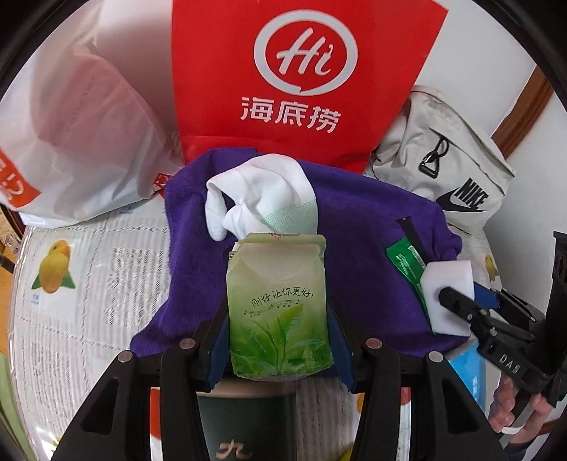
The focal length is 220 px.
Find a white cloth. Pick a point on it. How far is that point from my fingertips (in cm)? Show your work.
Where the fingertips would meet: pixel (279, 303), depth ≈ 13.1 cm
White cloth: pixel (270, 189), depth ≈ 16.9 cm
Ahead = object depth − fingertip depth = 16.9 − 13.1 = 3.8 cm
Right of the fingertips ≈ -0.7 cm
Down from the fingertips ≈ -8.0 cm
Total distance = √(ahead² + right² + down²) = √(3.8² + (-0.7)² + (-8.0)²) = 8.9 cm
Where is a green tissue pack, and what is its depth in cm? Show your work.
Pixel: (276, 272)
Edge pixels: (228, 309), (326, 303)
Size in pixels = √((326 − 228)² + (309 − 303)²) = 98 px
Real size ≈ 5.0 cm
Depth = focal length × real size ÷ size in pixels = 220 × 5.0 ÷ 98 = 11.2 cm
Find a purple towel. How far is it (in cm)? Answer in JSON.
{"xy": [359, 209], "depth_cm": 26.1}
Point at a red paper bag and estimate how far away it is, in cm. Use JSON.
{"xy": [312, 80], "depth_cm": 14.8}
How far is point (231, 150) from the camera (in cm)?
21.0
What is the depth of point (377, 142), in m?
0.211
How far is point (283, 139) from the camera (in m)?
0.210
